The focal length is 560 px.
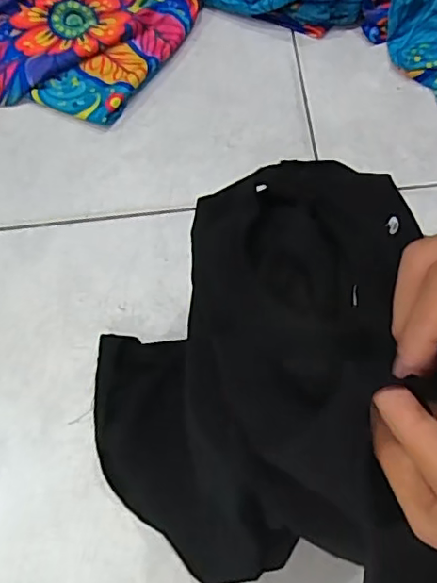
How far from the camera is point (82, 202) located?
616 mm

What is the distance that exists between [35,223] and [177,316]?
194 millimetres

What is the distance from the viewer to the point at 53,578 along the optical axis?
18.29 inches

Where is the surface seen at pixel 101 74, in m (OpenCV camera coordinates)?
(-0.141, -0.270, 0.689)

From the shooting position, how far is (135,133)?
64.1cm

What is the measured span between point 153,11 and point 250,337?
0.549 metres

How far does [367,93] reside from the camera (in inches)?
25.29

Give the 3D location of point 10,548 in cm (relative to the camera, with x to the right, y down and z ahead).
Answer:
(-15.5, 19.3, 48.0)

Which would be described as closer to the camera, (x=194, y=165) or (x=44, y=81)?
(x=194, y=165)

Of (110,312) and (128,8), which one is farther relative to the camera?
(128,8)

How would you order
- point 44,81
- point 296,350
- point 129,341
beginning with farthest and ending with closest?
point 44,81 > point 129,341 > point 296,350

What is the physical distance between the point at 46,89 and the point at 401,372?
0.604 m

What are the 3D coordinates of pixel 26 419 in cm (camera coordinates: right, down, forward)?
(-15.9, 10.5, 52.0)

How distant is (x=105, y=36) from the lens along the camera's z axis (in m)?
0.699

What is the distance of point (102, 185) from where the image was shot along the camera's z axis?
2.045 ft

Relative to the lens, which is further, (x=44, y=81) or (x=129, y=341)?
(x=44, y=81)

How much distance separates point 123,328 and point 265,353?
0.260 metres

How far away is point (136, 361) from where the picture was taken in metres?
0.499

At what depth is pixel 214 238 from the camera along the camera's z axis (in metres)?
0.372

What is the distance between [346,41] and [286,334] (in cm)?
53.2

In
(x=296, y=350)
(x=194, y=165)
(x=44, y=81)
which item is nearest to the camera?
(x=296, y=350)

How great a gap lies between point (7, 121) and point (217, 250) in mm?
435

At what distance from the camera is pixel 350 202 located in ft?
1.177
